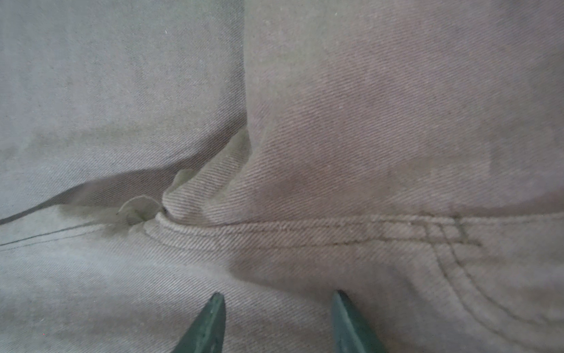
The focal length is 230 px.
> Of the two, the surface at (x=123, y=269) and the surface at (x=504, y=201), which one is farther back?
the surface at (x=123, y=269)
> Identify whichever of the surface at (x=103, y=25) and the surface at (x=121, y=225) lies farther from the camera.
the surface at (x=103, y=25)
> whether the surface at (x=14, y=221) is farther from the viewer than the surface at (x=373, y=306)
yes
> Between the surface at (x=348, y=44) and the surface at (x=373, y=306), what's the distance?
99 mm
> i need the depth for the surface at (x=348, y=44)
94 mm
